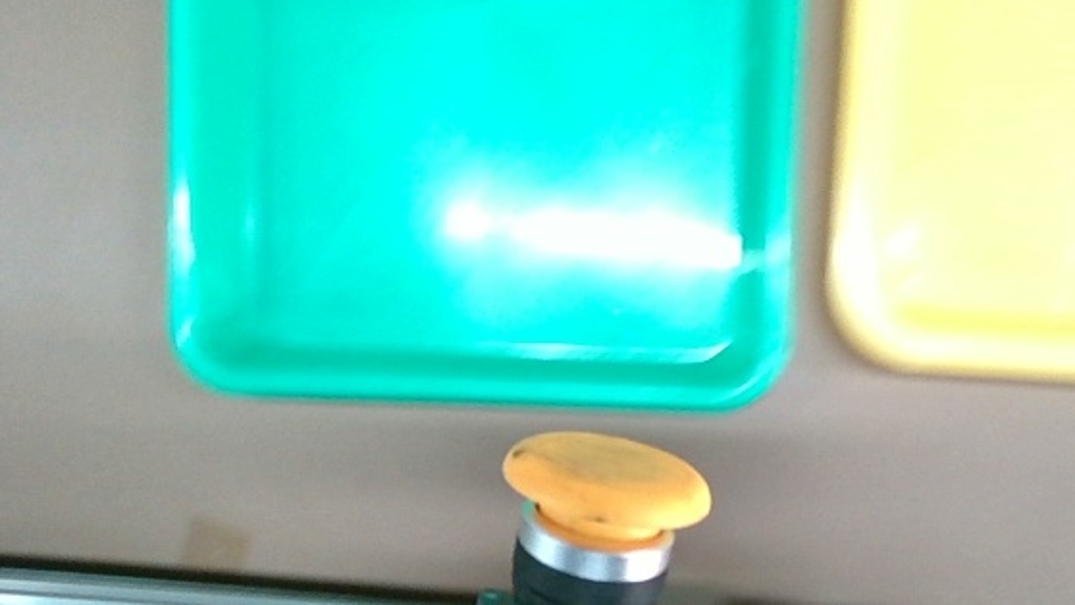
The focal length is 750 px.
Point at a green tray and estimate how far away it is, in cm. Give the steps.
Position in the image: (486, 153)
Edges: (172, 165), (792, 165)
Span in the image = 792 - 172 = 620 px
Real span ≈ 24.8 cm
Depth = focal length * real span / span in the image = 750 * 24.8 / 620 = 30.0 cm
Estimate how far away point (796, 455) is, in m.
0.32
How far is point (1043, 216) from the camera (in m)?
0.31
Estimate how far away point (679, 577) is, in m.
0.33
